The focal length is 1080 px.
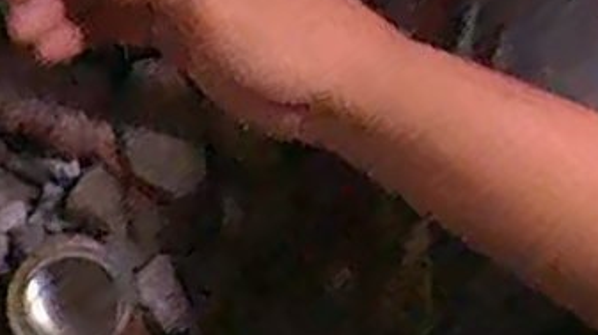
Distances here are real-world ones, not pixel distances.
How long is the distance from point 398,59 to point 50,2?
0.132 meters

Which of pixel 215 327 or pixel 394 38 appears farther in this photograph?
pixel 215 327

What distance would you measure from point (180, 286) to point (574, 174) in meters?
0.457

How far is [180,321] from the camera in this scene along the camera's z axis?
31.45 inches

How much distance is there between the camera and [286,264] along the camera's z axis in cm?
77.7

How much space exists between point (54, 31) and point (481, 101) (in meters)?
0.162

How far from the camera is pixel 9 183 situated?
0.858 m

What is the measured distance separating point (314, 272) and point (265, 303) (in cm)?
5.2

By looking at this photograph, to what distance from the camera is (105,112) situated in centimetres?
80.5

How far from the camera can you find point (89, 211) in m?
0.834

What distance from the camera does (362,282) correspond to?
29.43 inches

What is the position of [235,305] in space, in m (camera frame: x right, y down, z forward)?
(-0.048, 0.103, 0.806)

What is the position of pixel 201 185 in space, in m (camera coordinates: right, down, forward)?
(-0.072, 0.013, 0.794)

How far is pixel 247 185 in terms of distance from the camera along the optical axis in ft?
2.545

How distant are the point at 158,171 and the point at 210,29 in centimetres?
42.7

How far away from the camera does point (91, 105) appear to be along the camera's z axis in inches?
31.76

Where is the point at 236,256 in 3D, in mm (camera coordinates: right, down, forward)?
(-46, 65, 796)

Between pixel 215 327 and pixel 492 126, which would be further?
pixel 215 327

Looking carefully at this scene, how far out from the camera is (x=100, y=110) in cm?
80.6
